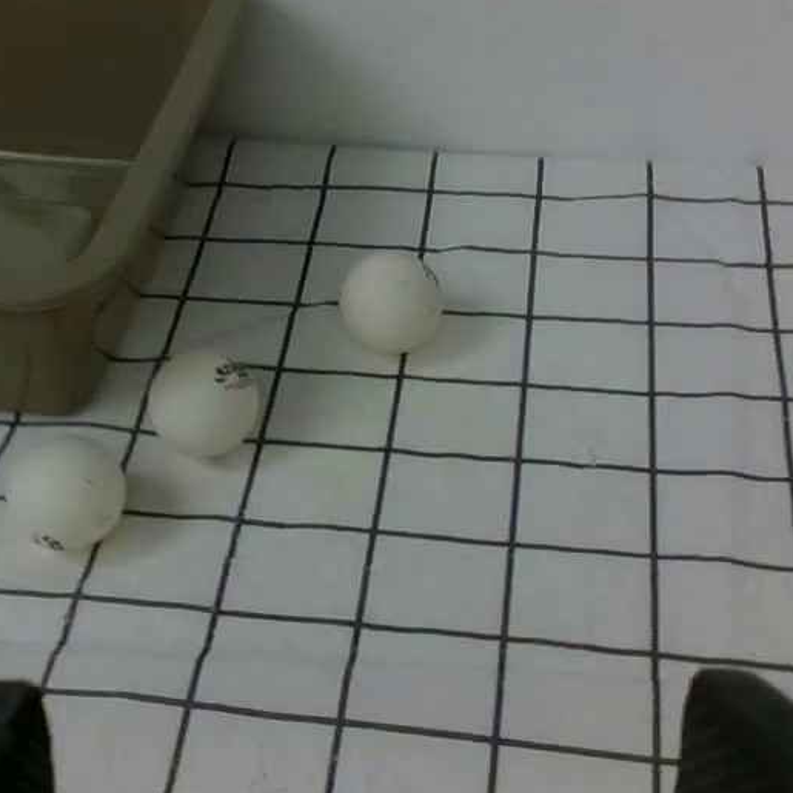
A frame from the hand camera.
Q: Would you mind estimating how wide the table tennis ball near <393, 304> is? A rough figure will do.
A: Around 0.04 m.
